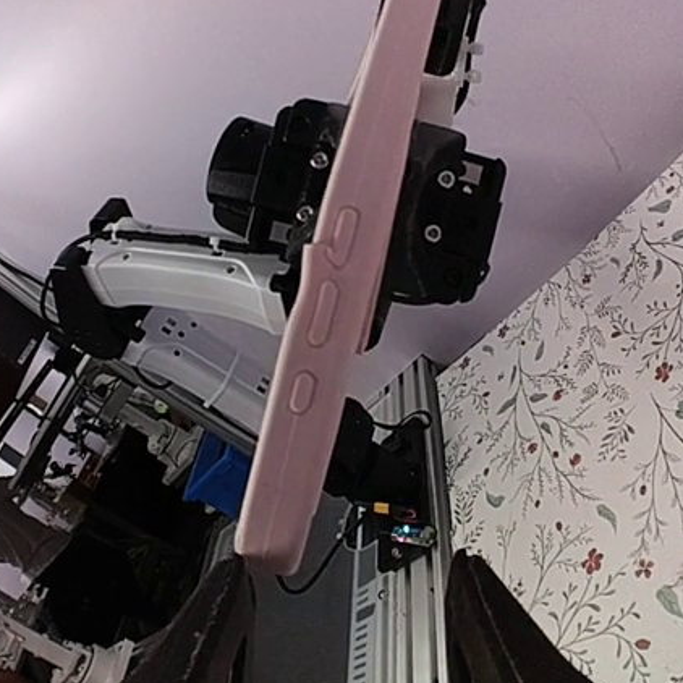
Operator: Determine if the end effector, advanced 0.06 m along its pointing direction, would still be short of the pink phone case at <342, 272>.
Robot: Nope.
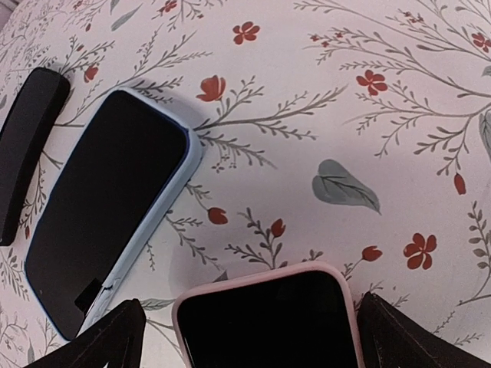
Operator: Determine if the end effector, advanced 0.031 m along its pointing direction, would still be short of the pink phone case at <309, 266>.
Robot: Nope.
